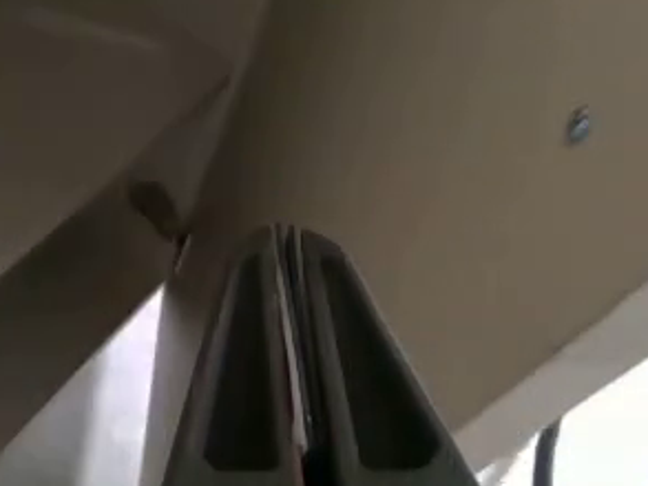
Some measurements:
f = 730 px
Can you tell how far the surface at (136,85) is from the camera?
Answer:
487 mm
Give me the depth of the surface at (213,142).
Answer:
595 mm
Ranking the surface at (164,51) and the surface at (45,153) by distance from the camera, which comes out farther?
Answer:
the surface at (164,51)
How far away from the viewer does the surface at (202,115) sit?
Answer:
578 mm
What is the direct line distance between the surface at (202,115) and the surface at (213,142)?
Answer:
26 mm
Does the surface at (113,29) fall at a range of less than 200 mm from the camera? Reply YES or NO.
Answer:
NO
How far back from the lens is the surface at (124,27)?
Answer:
518 mm
